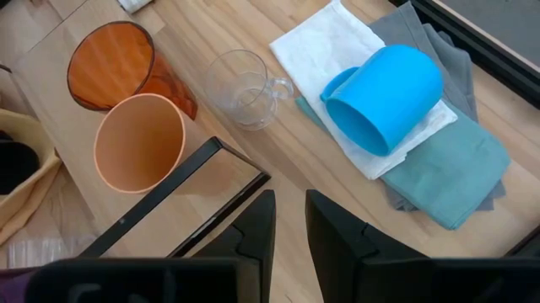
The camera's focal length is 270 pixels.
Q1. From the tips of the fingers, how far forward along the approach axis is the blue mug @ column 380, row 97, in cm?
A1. 15.4 cm ahead.

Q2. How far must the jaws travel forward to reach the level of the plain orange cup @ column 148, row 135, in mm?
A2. 138 mm along the approach axis.

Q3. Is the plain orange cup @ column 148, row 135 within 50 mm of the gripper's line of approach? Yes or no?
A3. no

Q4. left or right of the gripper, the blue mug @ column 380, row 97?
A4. Hmm, right.

